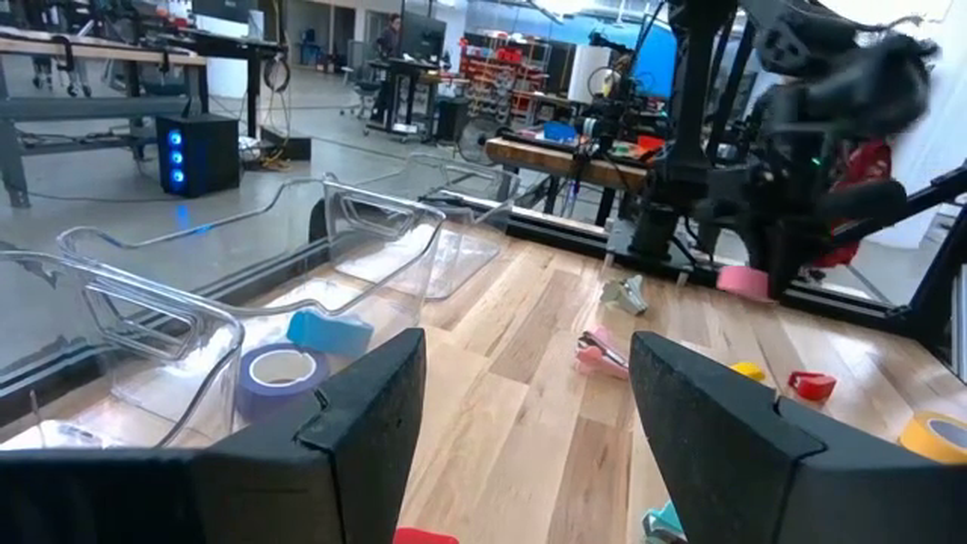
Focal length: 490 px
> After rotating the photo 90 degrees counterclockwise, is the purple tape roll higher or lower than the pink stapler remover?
lower
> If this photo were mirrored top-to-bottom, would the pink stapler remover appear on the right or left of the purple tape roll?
right
